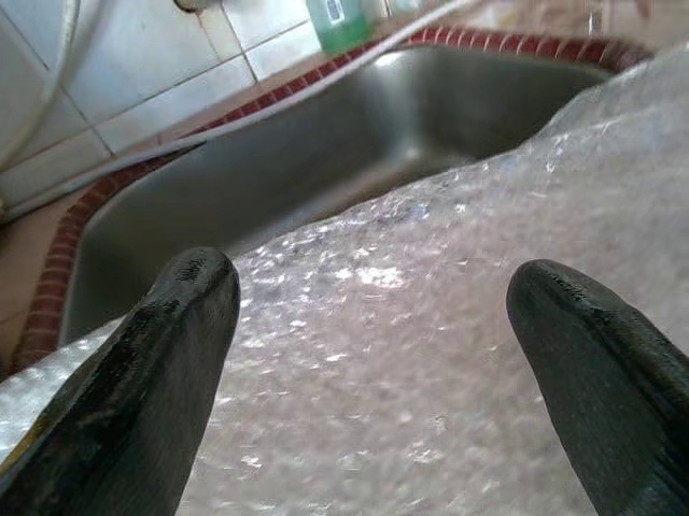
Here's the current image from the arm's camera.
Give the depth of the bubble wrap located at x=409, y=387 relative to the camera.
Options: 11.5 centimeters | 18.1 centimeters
11.5 centimeters
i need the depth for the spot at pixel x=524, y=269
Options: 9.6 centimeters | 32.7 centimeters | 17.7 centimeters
9.6 centimeters
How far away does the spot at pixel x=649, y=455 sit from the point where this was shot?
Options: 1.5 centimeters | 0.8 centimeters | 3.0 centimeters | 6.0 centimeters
6.0 centimeters
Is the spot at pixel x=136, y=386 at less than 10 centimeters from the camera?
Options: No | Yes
Yes
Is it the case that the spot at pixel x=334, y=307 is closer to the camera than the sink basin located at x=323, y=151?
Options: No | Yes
Yes
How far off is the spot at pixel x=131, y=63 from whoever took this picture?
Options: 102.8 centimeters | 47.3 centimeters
47.3 centimeters
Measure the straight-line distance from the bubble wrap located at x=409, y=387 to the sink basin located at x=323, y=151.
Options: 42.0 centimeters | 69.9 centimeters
42.0 centimeters
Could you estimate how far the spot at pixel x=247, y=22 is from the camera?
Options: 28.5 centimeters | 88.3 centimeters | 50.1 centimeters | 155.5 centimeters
50.1 centimeters
